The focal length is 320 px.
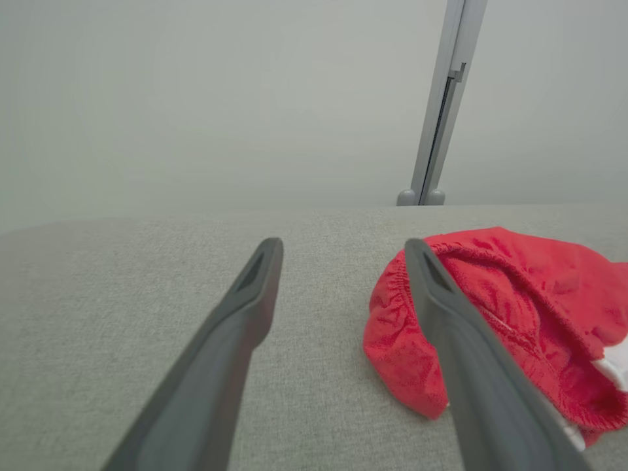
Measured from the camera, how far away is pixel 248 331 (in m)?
0.077

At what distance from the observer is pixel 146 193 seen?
0.669 meters

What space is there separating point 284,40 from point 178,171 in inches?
12.31

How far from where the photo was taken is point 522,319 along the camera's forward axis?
157 mm

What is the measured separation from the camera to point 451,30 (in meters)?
0.513

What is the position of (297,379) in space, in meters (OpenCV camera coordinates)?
(-0.010, 0.089, 0.201)

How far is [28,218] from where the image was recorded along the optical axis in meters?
0.694

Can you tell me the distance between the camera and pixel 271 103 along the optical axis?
57.4cm

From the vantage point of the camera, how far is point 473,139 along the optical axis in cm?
62.6

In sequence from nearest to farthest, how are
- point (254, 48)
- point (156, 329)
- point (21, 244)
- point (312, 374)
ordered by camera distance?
point (312, 374)
point (156, 329)
point (21, 244)
point (254, 48)

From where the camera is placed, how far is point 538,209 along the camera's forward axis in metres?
0.386

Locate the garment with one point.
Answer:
(544, 314)

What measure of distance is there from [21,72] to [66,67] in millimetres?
75

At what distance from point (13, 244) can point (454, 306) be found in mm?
425

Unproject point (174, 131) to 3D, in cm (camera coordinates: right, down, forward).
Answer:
(-25.1, -18.8, 59.9)

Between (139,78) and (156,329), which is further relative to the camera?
(139,78)

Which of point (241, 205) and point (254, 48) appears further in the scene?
point (241, 205)

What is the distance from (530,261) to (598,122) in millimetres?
672
